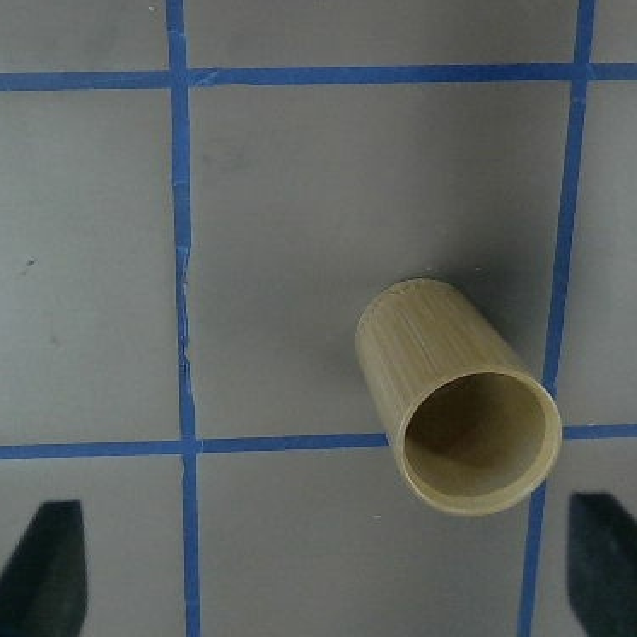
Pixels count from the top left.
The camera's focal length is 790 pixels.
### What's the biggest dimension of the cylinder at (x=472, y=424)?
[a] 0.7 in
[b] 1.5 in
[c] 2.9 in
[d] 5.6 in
[d]

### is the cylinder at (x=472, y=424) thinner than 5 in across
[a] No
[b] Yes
[b]

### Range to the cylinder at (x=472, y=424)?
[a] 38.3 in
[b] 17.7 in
[b]

